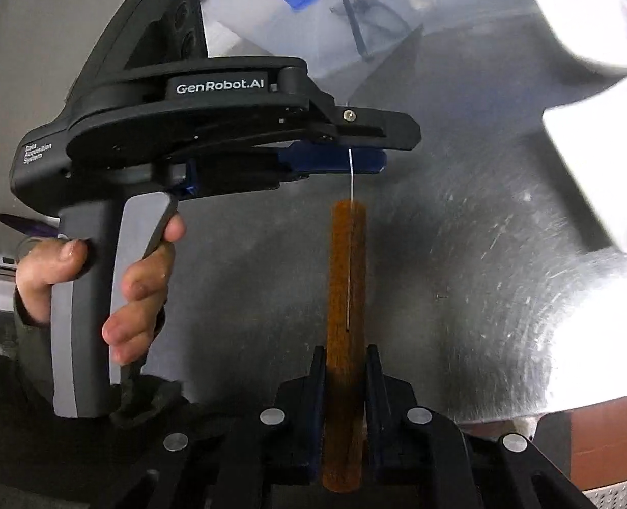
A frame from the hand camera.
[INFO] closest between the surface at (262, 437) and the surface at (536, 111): the surface at (262, 437)
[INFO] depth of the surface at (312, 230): 18.4 centimeters
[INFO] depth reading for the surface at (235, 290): 22.3 centimeters
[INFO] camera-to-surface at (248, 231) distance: 22.0 centimeters
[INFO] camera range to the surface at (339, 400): 10.7 centimeters
